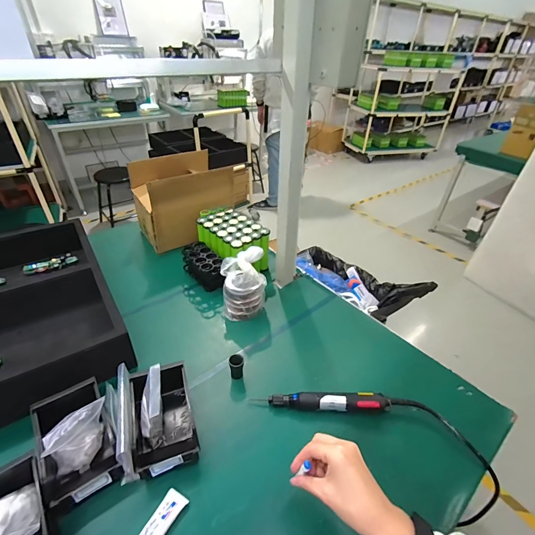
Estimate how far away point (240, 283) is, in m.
0.762
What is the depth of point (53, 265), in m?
0.806
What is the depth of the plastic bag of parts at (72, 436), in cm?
52.2
